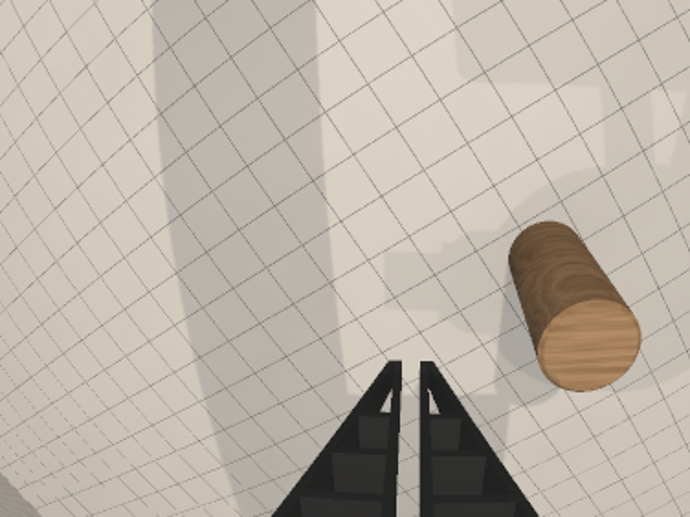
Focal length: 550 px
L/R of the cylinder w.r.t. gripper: Right.
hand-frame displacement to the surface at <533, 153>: Right by 1.5 inches / up by 1.7 inches / forward by 2.2 inches.
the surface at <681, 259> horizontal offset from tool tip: Right by 3.8 inches.
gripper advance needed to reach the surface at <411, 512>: 2.4 inches.
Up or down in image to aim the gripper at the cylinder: Up.
